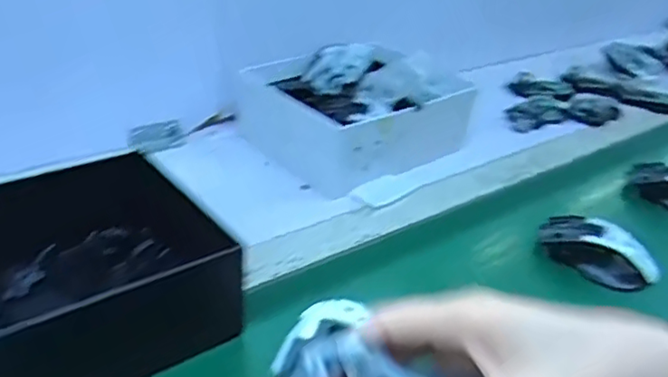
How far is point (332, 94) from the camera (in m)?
0.736
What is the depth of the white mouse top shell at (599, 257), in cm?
61.1
